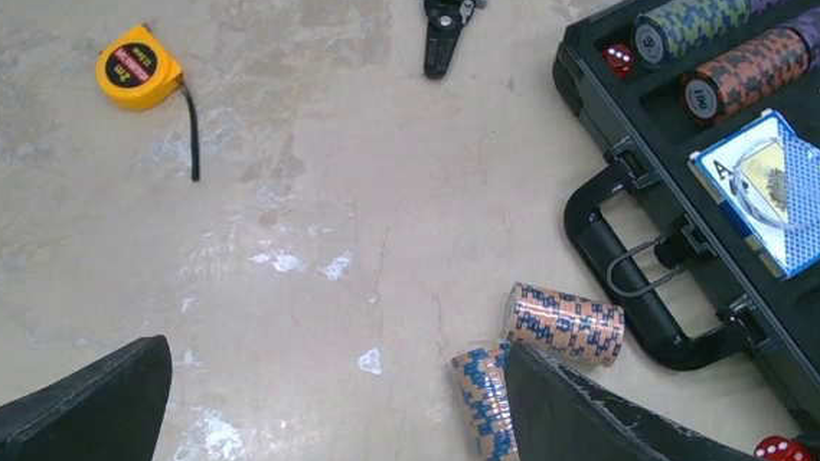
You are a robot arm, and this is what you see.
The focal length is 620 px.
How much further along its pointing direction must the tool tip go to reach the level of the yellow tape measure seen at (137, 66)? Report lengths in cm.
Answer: 33.5 centimetres in the pointing direction.
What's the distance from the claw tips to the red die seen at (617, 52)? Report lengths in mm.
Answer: 367 millimetres away.
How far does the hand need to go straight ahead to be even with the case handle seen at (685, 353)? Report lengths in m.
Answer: Around 0.131 metres forward.
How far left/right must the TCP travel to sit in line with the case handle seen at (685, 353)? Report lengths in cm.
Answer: About 20.7 centimetres to the right.
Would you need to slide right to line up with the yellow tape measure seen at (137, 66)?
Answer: no
